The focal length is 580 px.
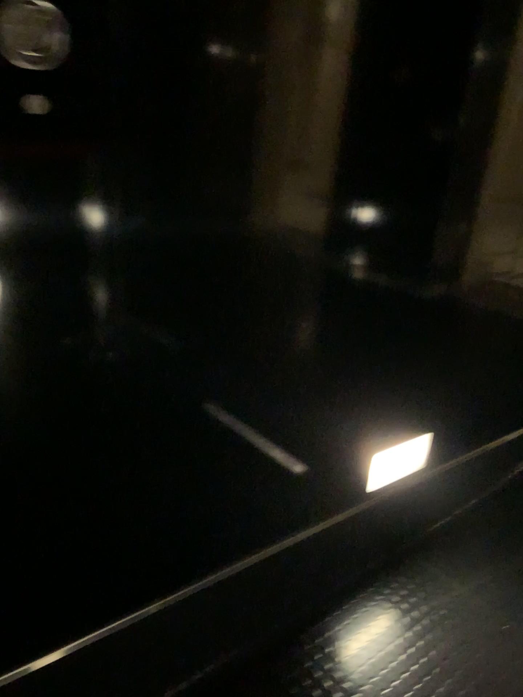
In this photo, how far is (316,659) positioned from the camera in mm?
1358

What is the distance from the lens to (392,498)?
1.69m

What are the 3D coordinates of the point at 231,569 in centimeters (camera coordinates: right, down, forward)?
(-6, 51, 128)

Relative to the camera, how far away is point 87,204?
0.78 meters

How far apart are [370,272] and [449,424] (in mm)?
743

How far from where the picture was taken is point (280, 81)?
0.93 meters

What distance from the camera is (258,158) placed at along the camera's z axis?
0.95 meters

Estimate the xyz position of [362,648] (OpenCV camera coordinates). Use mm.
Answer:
(247, 745, 1398)

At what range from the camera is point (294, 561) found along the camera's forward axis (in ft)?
4.72

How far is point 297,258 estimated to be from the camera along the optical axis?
108cm

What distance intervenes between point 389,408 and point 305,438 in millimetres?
313

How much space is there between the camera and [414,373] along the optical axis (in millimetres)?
1524

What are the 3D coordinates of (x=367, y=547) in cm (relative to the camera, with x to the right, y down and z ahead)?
(31, 60, 166)

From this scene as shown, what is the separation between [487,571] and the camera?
1.68m

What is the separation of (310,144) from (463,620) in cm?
126

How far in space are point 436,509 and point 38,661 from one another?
1.31 m

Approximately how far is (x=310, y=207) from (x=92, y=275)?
436 millimetres
